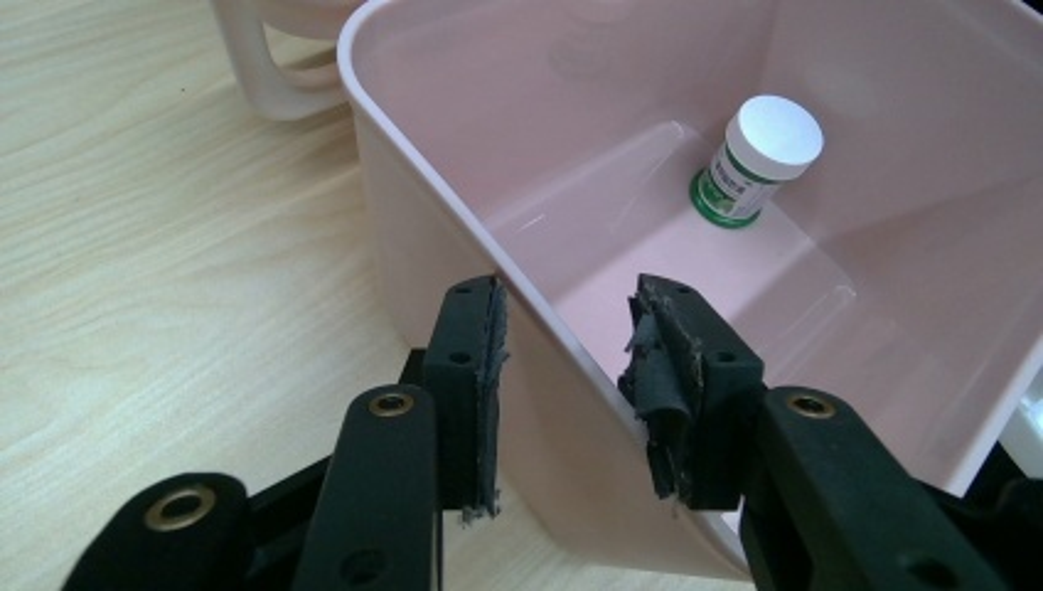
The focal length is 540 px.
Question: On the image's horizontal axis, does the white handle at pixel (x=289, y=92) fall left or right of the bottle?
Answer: Left.

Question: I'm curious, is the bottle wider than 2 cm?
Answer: Yep.

